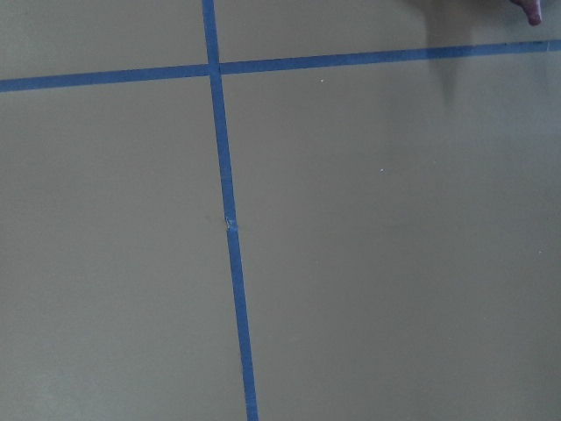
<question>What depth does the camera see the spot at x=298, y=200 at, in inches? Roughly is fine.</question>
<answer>14 in</answer>
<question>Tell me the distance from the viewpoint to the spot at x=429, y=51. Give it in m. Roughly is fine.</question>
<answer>0.36 m</answer>
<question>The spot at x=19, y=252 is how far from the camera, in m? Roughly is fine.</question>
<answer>0.34 m</answer>
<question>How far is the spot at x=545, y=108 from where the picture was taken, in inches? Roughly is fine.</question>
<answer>15 in</answer>
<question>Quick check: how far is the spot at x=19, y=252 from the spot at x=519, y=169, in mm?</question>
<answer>446 mm</answer>
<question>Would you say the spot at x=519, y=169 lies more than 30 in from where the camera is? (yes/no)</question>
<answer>no</answer>
